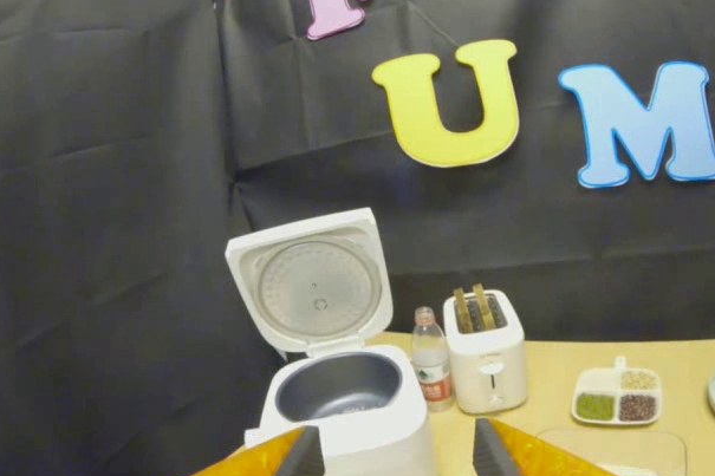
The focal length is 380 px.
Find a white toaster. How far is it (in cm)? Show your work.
Location: (491, 350)
Edge pixels: (450, 357), (523, 345)
Size in the image = √((523 − 450)² + (357 − 345)²) = 74 px
Real size ≈ 12.6 cm
Distance from the camera = focal length × real size / size in the image = 380 × 12.6 / 74 = 64.7 cm
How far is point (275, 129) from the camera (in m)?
1.03
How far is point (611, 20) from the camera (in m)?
0.56
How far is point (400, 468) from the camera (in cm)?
43.0
